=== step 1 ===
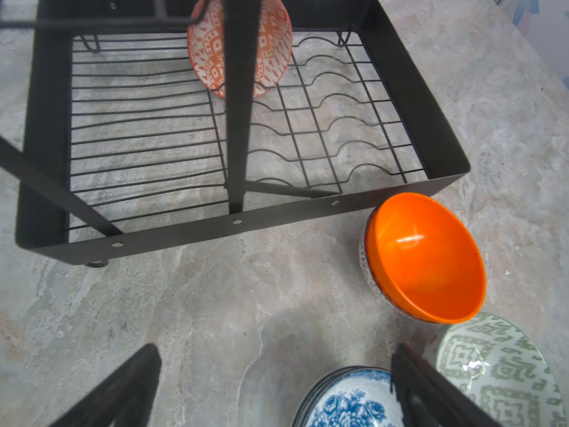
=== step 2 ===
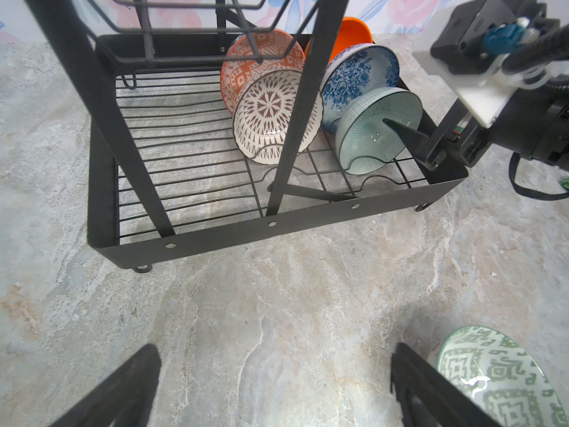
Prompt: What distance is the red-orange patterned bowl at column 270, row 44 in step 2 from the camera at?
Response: About 29.4 centimeters.

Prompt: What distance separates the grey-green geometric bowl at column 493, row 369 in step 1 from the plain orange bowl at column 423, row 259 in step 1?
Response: About 11.8 centimeters.

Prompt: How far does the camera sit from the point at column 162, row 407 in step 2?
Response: About 20.2 centimeters.

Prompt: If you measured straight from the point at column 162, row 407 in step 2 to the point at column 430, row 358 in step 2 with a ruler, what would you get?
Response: About 24.9 centimeters.

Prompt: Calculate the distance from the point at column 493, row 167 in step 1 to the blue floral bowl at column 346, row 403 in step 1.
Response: About 38.5 centimeters.

